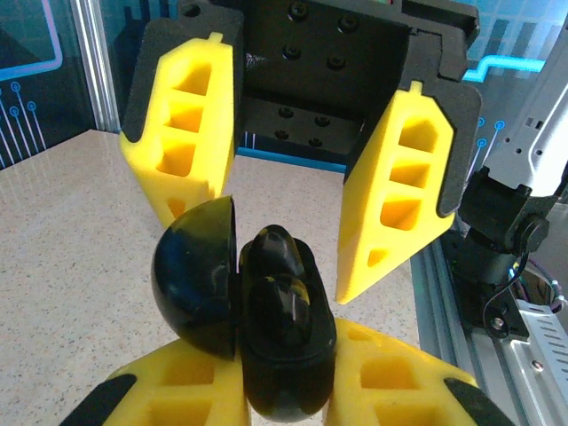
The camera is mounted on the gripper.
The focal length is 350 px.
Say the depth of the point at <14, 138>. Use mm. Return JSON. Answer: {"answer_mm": 623}
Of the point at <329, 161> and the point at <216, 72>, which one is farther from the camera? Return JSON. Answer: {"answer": "point at <329, 161>"}
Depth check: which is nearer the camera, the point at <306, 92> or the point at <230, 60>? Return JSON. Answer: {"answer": "point at <230, 60>"}
